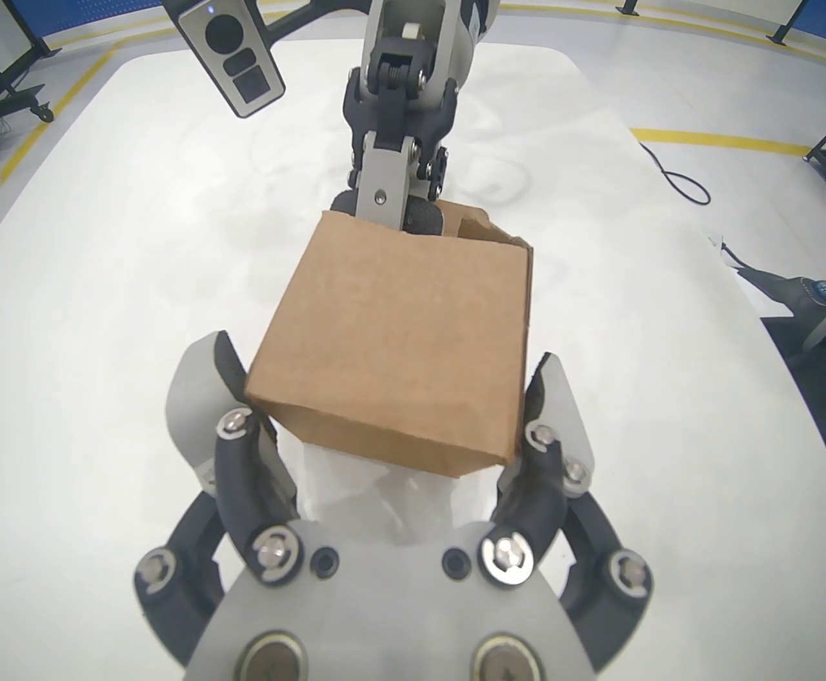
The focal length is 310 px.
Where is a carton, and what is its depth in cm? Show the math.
Position in the image: (401, 335)
Edge pixels: (275, 312), (525, 369)
Apparent span = √((525 − 275)² + (369 − 312)²) = 256 px
Real span ≈ 7.9 cm
Depth = focal length × real span / apparent span = 310 × 7.9 / 256 = 9.6 cm
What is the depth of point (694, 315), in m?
0.198
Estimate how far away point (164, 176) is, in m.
0.251
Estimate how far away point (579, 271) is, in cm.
21.2
